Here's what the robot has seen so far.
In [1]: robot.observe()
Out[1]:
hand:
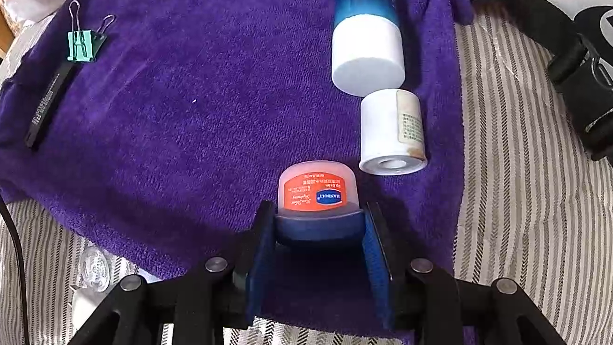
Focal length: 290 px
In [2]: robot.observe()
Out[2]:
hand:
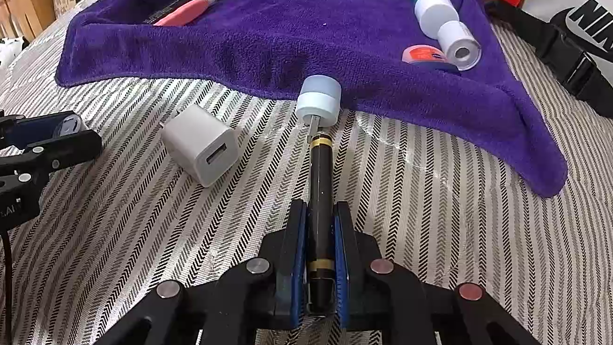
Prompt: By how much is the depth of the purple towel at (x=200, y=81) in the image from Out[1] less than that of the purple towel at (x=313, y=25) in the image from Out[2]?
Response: 6.5 cm

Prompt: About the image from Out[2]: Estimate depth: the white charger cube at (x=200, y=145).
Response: about 12.0 cm

